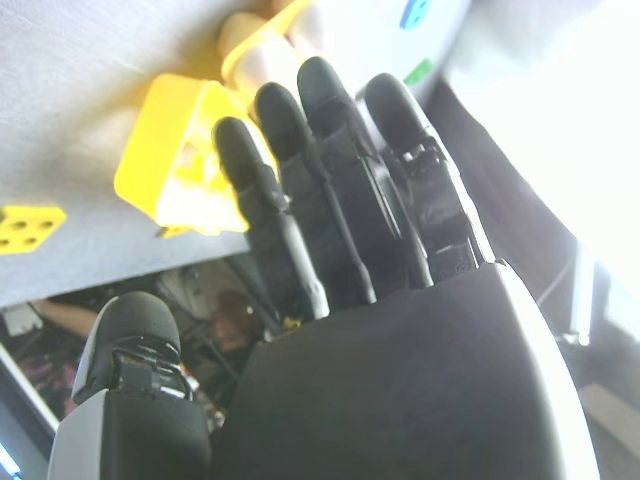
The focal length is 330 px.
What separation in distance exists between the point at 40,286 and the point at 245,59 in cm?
26.7

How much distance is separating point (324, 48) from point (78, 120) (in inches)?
5.52

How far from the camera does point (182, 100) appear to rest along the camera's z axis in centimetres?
17.5

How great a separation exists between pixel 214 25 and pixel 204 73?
0.104 ft

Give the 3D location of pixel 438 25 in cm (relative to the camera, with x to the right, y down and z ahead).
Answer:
(11.2, -26.9, 38.2)

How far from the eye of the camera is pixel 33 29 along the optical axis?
0.413 feet

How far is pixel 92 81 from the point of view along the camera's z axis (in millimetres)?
162

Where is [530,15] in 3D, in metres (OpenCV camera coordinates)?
(0.221, -0.282, 0.380)

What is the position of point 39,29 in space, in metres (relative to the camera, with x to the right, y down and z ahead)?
(-0.122, -0.091, 0.128)

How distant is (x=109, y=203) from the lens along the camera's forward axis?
253 mm

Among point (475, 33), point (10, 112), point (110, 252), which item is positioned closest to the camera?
point (10, 112)

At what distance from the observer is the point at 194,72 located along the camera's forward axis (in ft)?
0.66

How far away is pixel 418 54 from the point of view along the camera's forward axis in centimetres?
40.6

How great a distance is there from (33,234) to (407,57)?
399mm

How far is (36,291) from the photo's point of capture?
0.28 m

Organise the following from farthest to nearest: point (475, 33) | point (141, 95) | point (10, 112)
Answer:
point (475, 33), point (141, 95), point (10, 112)

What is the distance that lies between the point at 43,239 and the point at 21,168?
2.75 inches

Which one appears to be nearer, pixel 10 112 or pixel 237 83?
pixel 10 112

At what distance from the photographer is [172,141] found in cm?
17.5

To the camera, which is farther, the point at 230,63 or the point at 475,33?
the point at 475,33

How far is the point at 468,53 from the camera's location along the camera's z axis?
476 millimetres

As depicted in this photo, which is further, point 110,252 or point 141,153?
point 110,252

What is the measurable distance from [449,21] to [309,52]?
0.984ft
